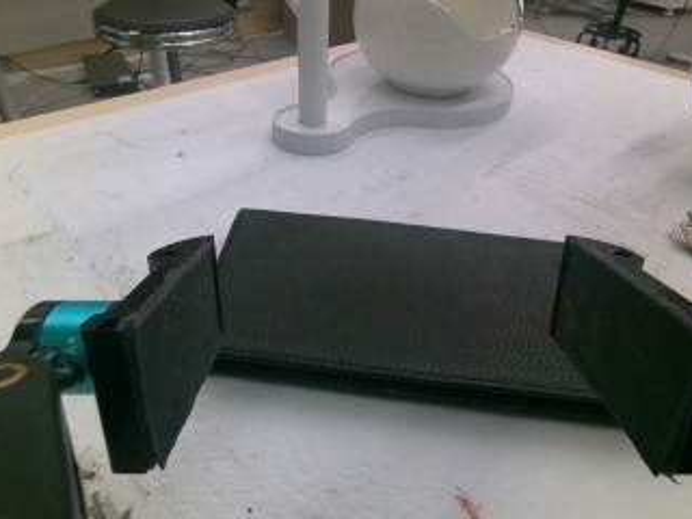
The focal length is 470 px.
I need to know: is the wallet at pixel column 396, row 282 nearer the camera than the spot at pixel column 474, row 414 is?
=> No
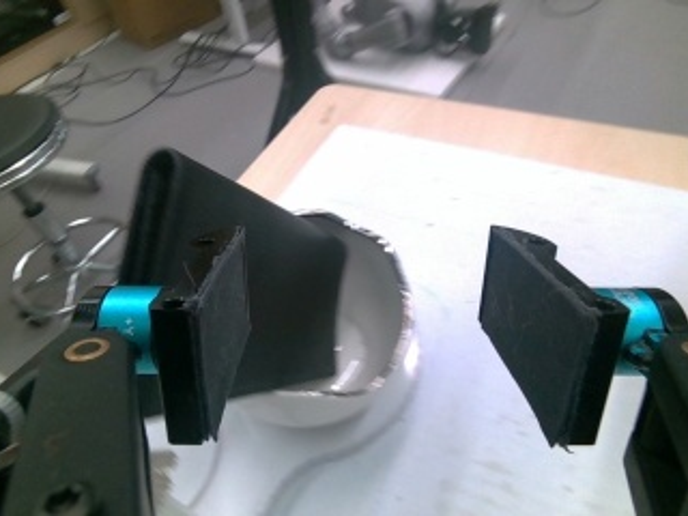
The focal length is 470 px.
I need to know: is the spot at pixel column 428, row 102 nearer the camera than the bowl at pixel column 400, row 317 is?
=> No
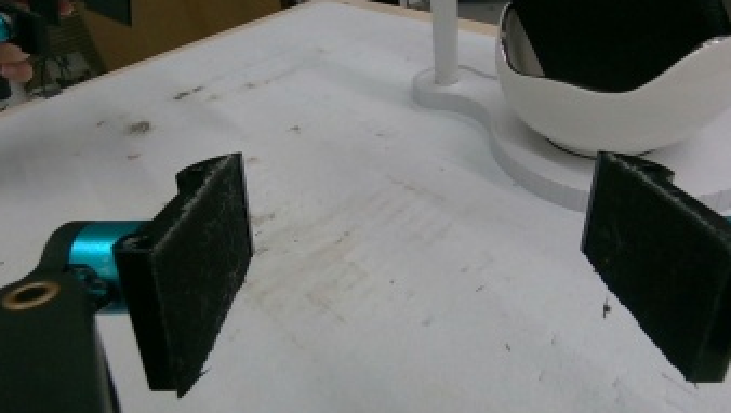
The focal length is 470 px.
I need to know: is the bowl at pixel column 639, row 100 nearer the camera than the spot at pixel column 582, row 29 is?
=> Yes
